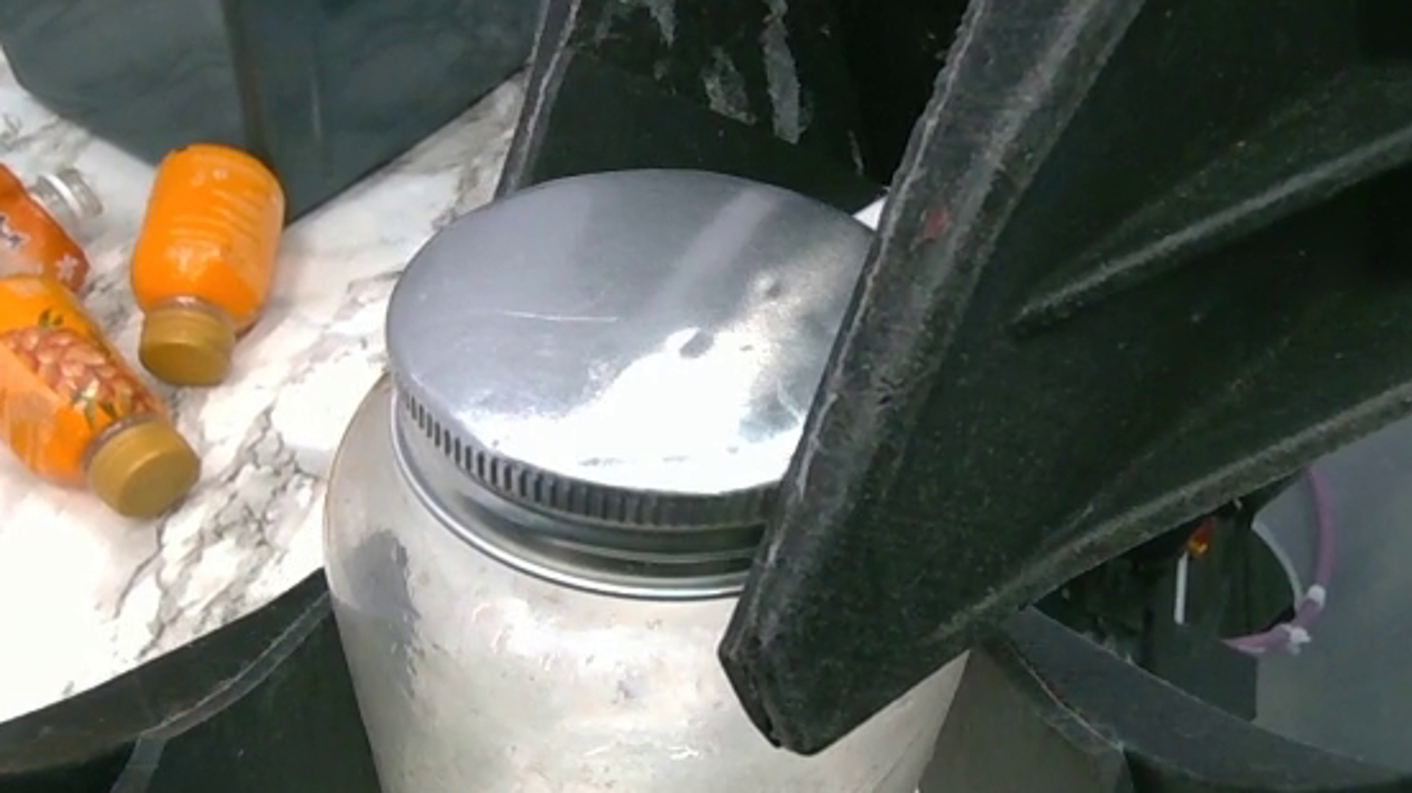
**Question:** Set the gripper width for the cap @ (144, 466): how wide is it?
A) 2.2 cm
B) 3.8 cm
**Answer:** B) 3.8 cm

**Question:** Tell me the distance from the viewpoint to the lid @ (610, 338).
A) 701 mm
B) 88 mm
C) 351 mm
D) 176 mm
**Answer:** B) 88 mm

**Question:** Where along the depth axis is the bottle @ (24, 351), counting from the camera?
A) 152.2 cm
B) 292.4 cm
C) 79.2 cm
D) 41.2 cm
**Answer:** D) 41.2 cm

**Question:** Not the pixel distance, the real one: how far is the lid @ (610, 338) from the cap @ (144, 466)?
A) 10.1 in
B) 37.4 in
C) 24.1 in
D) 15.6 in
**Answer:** D) 15.6 in

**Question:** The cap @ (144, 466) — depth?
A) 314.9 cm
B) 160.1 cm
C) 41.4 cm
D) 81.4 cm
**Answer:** C) 41.4 cm

